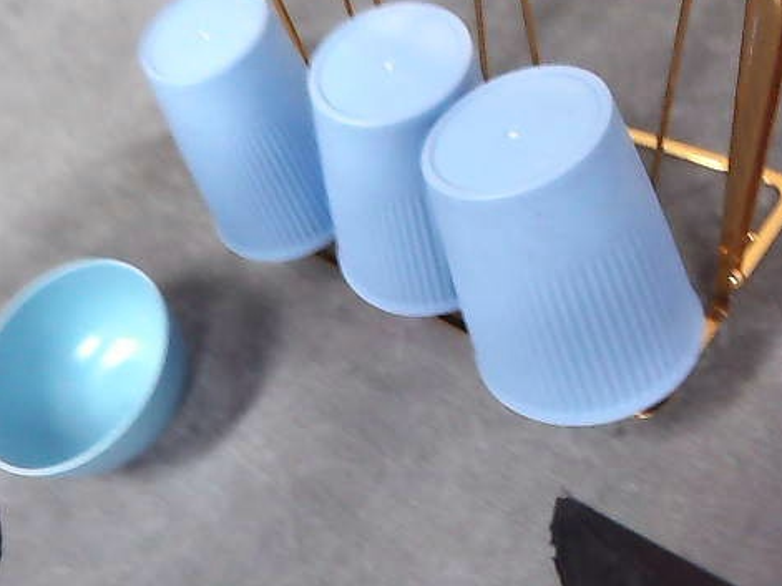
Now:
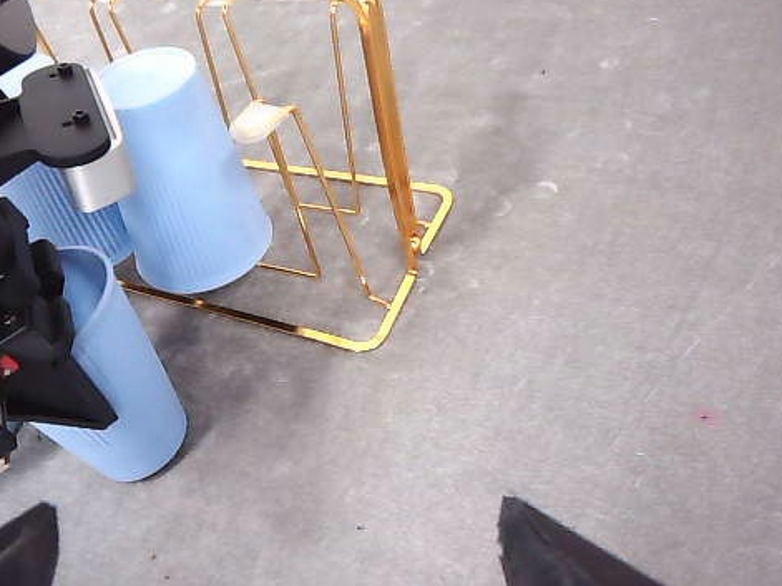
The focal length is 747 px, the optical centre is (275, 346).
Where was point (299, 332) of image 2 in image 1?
hidden
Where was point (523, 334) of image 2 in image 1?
out of view
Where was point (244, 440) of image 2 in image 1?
[421, 516]
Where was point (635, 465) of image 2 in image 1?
out of view
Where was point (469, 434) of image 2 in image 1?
out of view
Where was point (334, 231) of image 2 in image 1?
hidden
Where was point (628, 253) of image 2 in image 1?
out of view
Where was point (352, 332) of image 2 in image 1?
hidden
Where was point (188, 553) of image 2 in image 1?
out of view
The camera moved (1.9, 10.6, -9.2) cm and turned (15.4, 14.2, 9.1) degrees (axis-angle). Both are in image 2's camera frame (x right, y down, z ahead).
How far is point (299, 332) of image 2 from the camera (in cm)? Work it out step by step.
In image 1: hidden, so can't triangulate
Estimated depth ≈ 42.7 cm
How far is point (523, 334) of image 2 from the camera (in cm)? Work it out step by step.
In image 1: out of view, so can't triangulate
Estimated depth ≈ 38.5 cm
